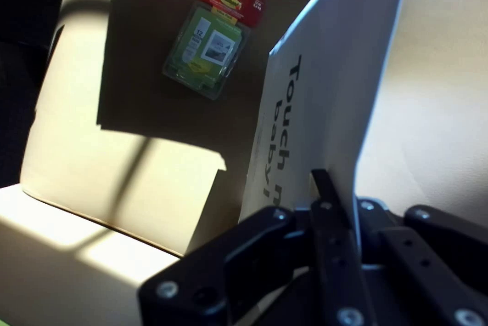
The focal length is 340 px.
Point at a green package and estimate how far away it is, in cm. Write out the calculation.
Location: (203, 54)
Endpoints: (188, 85), (222, 18)
Size in the image = √((222 − 188)² + (85 − 18)²) = 75 px
Actual size ≈ 11.8 cm
Depth = focal length × actual size ÷ size in the image = 340 × 11.8 ÷ 75 = 53.5 cm
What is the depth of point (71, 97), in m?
0.584
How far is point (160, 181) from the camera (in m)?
0.590
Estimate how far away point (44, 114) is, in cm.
60.9
